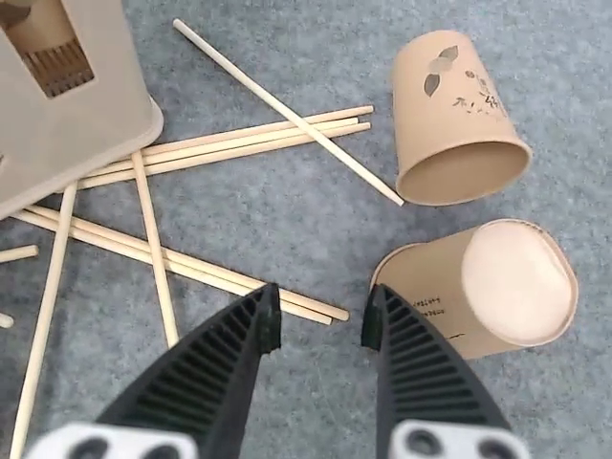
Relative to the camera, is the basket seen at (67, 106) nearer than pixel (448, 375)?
No.
